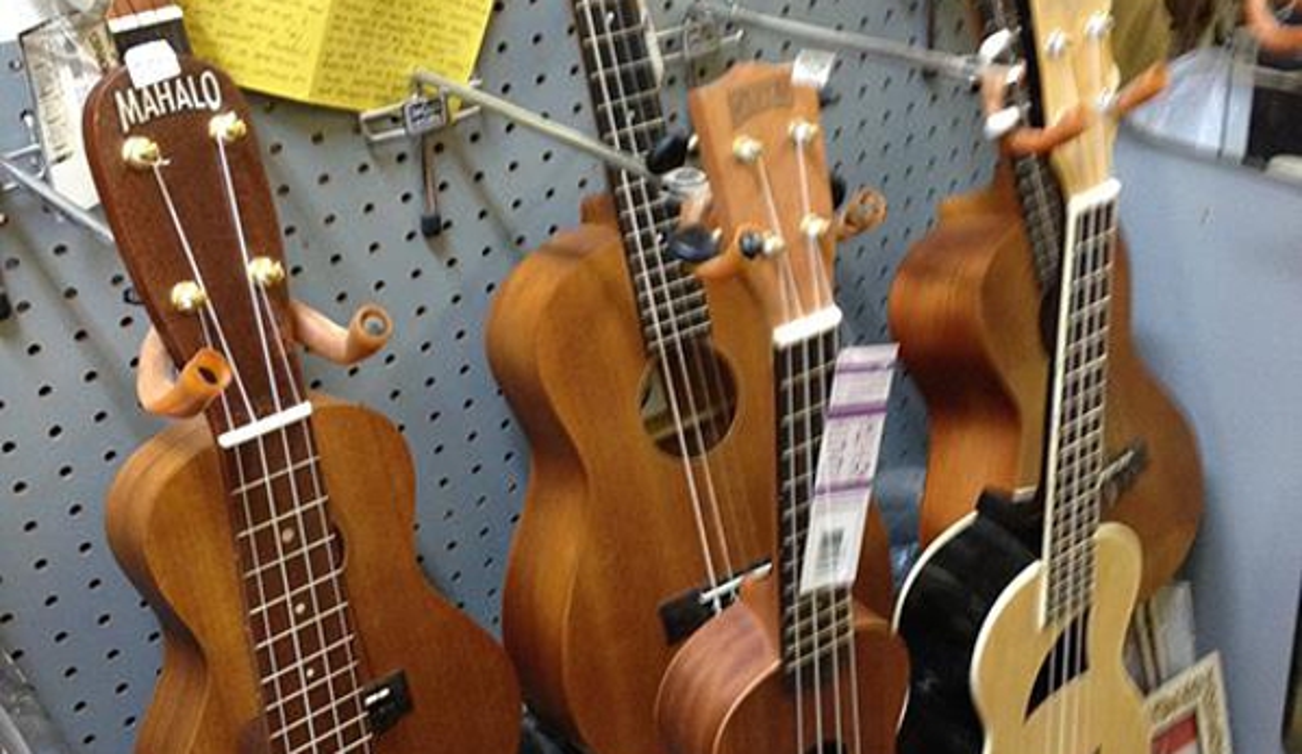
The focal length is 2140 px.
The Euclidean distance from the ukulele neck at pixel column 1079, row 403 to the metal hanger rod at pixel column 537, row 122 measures 0.36 m.
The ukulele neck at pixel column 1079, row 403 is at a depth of 1.26 m.
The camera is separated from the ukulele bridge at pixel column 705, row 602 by 1.27 m.
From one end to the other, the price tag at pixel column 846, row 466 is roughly 0.13 m.
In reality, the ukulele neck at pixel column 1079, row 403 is 0.03 m wide.
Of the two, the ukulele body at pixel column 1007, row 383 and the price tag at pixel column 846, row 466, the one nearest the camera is the price tag.
